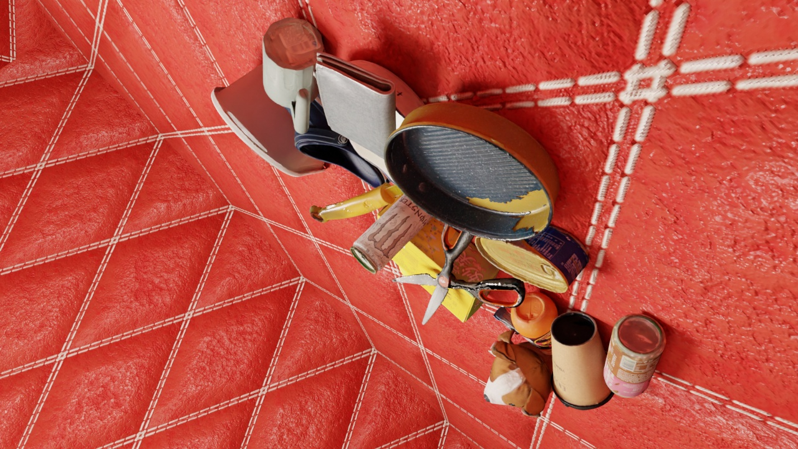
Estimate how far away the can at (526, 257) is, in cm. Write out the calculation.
Edge pixels: (476, 238), (572, 283)
Actual size ≈ 13.1 cm
Apparent size = sqrt((572 - 476)^2 + (283 - 238)^2) = 106 px
Focal length ≈ 570 px
Depth = focal length * actual size / apparent size = 570 * 13.1 / 106 = 70.4 cm
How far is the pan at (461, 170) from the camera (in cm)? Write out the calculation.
Edge pixels: (390, 136), (552, 216)
Actual size ≈ 21.6 cm
Apparent size = sqrt((552 - 390)^2 + (216 - 136)^2) = 181 px
Depth = focal length * actual size / apparent size = 570 * 21.6 / 181 = 68.0 cm
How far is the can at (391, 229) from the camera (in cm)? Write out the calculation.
Edge pixels: (416, 205), (360, 263)
Actual size ≈ 12.3 cm
Apparent size = sqrt((416 - 360)^2 + (263 - 205)^2) = 81 px
Depth = focal length * actual size / apparent size = 570 * 12.3 / 81 = 86.6 cm
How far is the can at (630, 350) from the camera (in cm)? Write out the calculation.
Edge pixels: (647, 316), (615, 393)
Actual size ≈ 10.4 cm
Apparent size = sqrt((647 - 615)^2 + (393 - 316)^2) = 83 px
Depth = focal length * actual size / apparent size = 570 * 10.4 / 83 = 71.4 cm
